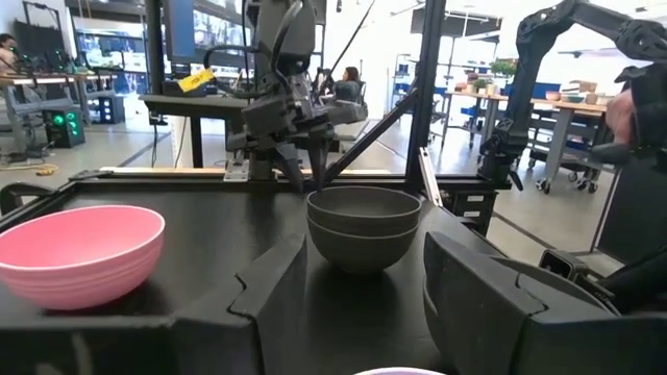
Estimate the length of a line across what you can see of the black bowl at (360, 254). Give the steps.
Physical size ≈ 11.4 cm
Edge pixels: (315, 244), (406, 251)
Size in pixels = √((406 - 315)² + (251 - 244)²) = 91 px
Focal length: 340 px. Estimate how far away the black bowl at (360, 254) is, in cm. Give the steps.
Depth = focal length × physical size / size in pixels = 340 × 11.4 / 91 = 42.6 cm
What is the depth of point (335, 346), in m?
0.329
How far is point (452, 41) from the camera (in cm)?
500.4
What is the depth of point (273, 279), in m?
0.072
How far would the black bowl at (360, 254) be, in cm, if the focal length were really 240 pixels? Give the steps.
Depth = focal length × physical size / size in pixels = 240 × 11.4 / 91 = 30.1 cm
